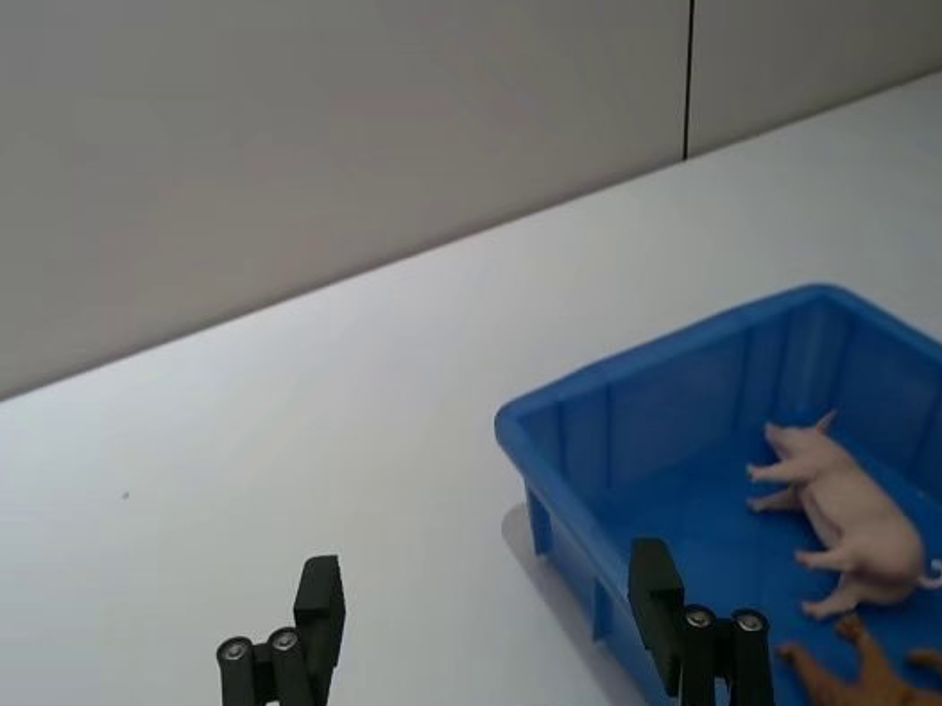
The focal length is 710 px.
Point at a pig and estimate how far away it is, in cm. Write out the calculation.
Position in the image: (839, 515)
Edges: (785, 427), (879, 604)
Apparent span = sqrt((879 - 785)**2 + (604 - 427)**2) = 200 px
True span ~ 8.0 cm
Depth = focal length * true span / apparent span = 710 * 8.0 / 200 = 28.4 cm
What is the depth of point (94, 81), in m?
0.39
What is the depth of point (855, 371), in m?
0.31
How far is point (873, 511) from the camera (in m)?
0.27
